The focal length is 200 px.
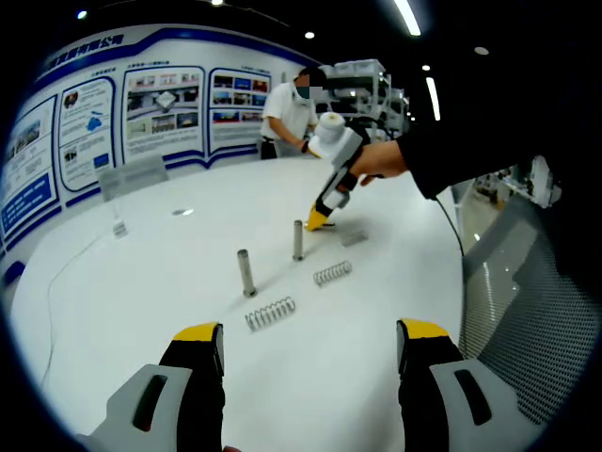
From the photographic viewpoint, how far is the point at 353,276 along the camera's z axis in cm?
25.4

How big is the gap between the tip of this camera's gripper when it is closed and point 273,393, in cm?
7.5

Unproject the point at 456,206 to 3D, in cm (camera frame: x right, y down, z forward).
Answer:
(76.3, -12.4, 79.5)

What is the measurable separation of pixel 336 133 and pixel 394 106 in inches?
122.09

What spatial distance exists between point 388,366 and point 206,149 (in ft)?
7.901

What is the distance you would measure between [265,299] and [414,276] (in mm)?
205

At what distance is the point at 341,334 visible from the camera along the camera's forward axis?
0.570 feet

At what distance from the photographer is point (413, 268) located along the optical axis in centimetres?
26.8

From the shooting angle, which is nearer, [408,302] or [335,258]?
[408,302]

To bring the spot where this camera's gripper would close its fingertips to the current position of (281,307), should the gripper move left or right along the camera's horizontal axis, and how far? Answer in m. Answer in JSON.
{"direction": "left", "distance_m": 0.029}

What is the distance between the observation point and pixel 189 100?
4.950ft

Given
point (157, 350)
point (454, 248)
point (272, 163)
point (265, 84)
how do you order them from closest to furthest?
point (157, 350) → point (454, 248) → point (272, 163) → point (265, 84)

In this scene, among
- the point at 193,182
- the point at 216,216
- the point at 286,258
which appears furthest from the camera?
the point at 193,182

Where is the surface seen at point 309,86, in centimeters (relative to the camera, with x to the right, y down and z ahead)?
(2.6, -99.4, 110.6)

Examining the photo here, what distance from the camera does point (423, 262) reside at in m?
0.281

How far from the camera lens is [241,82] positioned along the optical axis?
6.135ft

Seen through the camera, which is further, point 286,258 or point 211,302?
point 286,258

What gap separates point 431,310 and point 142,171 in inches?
48.07

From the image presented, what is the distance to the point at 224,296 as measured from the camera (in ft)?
0.696

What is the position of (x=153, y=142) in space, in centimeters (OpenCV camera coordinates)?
(-151.2, -87.9, 140.4)

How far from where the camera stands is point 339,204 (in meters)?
0.315

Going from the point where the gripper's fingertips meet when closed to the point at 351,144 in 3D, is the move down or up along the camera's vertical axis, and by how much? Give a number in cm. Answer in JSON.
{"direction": "up", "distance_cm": 18.6}

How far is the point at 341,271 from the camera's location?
10.40 inches

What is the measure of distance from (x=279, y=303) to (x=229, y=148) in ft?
7.942

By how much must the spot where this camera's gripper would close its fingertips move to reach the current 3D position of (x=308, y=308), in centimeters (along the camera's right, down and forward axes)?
(0.0, 2.5, 9.0)

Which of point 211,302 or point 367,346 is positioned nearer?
point 367,346

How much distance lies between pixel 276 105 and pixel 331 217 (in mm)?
1164
